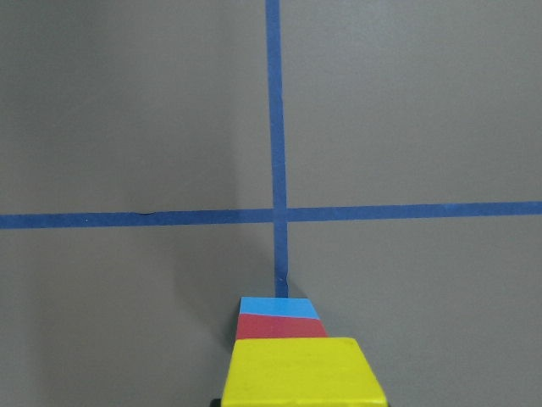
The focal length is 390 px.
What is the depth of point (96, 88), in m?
0.277
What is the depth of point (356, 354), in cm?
15.5
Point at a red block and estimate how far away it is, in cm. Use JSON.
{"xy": [252, 326], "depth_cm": 22.8}
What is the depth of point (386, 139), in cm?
28.9
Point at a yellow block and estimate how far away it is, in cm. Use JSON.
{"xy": [307, 372], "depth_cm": 14.4}
